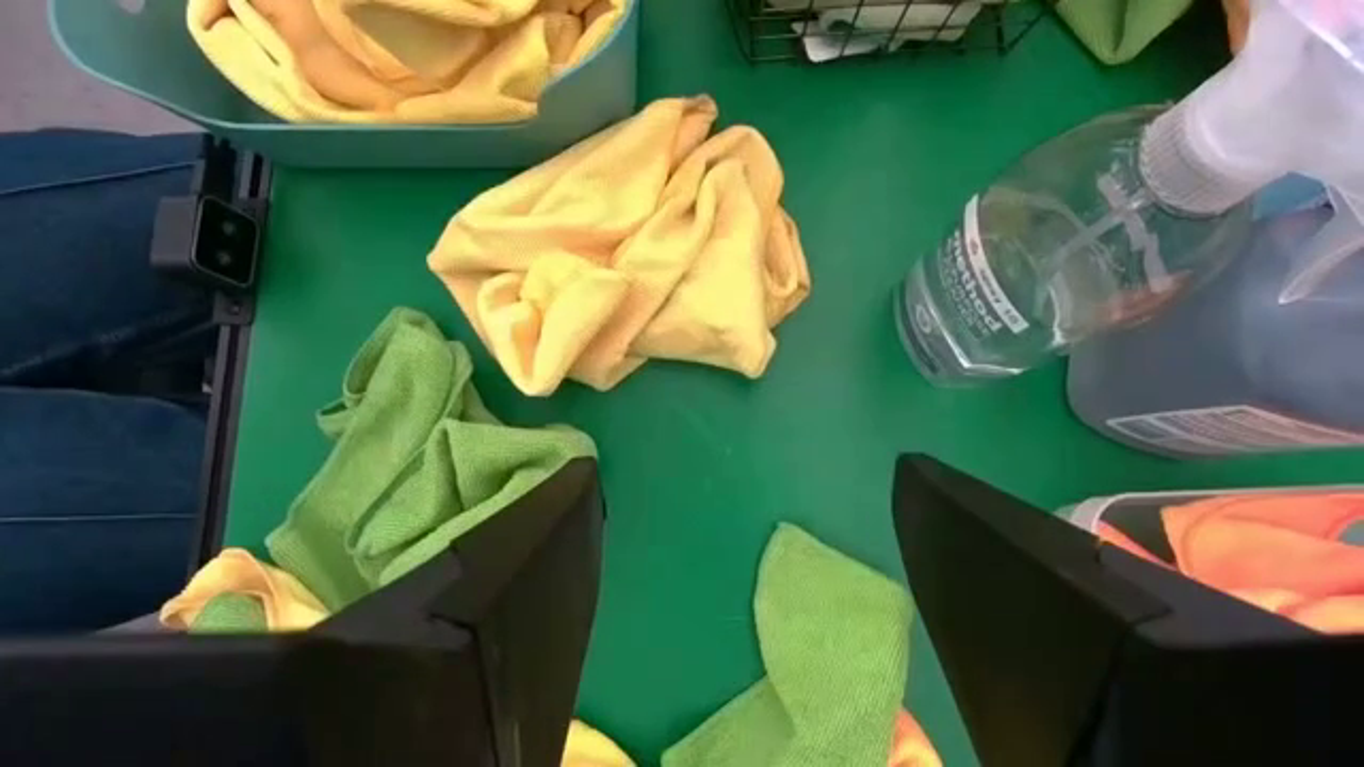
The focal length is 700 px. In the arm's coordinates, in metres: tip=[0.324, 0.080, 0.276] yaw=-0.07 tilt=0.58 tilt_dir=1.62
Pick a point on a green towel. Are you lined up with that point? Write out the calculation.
Green towel: at (813, 716)
Going straight down, the gripper lands at: (737, 522)
Offset right in the picture ≈ 0.035 m
Offset up in the picture ≈ -0.092 m
Picture right, in the arm's axes = (cos(yaw), sin(yaw)) = (cos(-0.07), sin(-0.07)) = (0.998, -0.070)
Picture up, in the arm's axes = (-sin(yaw), cos(yaw)) = (0.070, 0.998)
Move = offset right × picture right + offset up × picture up = 0.035 × (0.998, -0.070) + (-0.092) × (0.070, 0.998) = (0.028, -0.094) m
Goal = tip + move = (0.324, 0.080) + (0.028, -0.094) = (0.352, -0.014) m
Length of the move = √(0.028² + (-0.094)²) = 0.098 m
Lined up (within 0.02 m)? 0.098 ≥ 0.02, so no
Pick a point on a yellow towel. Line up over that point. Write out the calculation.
Yellow towel: at (619, 263)
Going straight down, the gripper lands at: (737, 522)
Offset right in the picture ≈ -0.057 m
Offset up in the picture ≈ 0.127 m
Picture right, in the arm's axes = (cos(yaw), sin(yaw)) = (cos(-0.07), sin(-0.07)) = (0.998, -0.070)
Picture up, in the arm's axes = (-sin(yaw), cos(yaw)) = (0.070, 0.998)
Move = offset right × picture right + offset up × picture up = -0.057 × (0.998, -0.070) + 0.127 × (0.070, 0.998) = (-0.048, 0.131) m
Goal = tip + move = (0.324, 0.080) + (-0.048, 0.131) = (0.276, 0.211) m
Length of the move = √((-0.048)² + 0.131²) = 0.140 m
Lined up before moving (within 0.02 m)? 0.140 ≥ 0.02, so no
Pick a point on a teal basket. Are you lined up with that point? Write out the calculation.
Teal basket: at (124, 39)
Going straight down, the gripper lands at: (737, 522)
Offset right in the picture ≈ -0.298 m
Offset up in the picture ≈ 0.231 m
Picture right, in the arm's axes = (cos(yaw), sin(yaw)) = (cos(-0.07), sin(-0.07)) = (0.998, -0.070)
Picture up, in the arm's axes = (-sin(yaw), cos(yaw)) = (0.070, 0.998)
Move = offset right × picture right + offset up × picture up = -0.298 × (0.998, -0.070) + 0.231 × (0.070, 0.998) = (-0.281, 0.251) m
Goal = tip + move = (0.324, 0.080) + (-0.281, 0.251) = (0.043, 0.331) m
Length of the move = √((-0.281)² + 0.251²) = 0.377 m
Lined up (within 0.02 m)? 0.377 ≥ 0.02, so no
